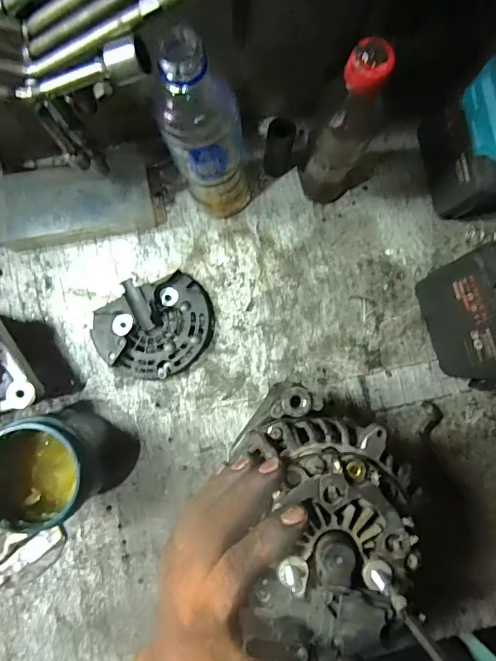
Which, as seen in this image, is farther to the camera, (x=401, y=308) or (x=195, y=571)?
(x=401, y=308)

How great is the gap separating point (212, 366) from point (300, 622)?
0.802 feet

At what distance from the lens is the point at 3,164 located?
429mm

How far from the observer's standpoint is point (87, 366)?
17.49 inches

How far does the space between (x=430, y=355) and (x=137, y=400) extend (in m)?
0.316

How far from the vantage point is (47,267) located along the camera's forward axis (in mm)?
452

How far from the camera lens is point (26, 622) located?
0.415m

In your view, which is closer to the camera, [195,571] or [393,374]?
[195,571]

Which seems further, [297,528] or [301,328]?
[301,328]

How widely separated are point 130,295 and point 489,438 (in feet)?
1.332

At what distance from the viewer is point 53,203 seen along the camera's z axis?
44.4cm

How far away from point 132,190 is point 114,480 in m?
0.305

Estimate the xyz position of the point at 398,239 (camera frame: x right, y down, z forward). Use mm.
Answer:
(167, -100, 469)

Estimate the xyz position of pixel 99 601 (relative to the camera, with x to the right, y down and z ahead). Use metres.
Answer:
(-0.148, 0.271, 0.423)

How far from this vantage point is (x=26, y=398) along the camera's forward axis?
0.362 meters

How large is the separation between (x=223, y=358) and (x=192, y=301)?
0.069 meters

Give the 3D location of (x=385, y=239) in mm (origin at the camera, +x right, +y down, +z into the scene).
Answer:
(153, -101, 469)

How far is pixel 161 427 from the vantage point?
440 mm

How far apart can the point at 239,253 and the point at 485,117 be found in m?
0.253

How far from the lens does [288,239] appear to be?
463 mm

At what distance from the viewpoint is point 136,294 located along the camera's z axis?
1.393 ft
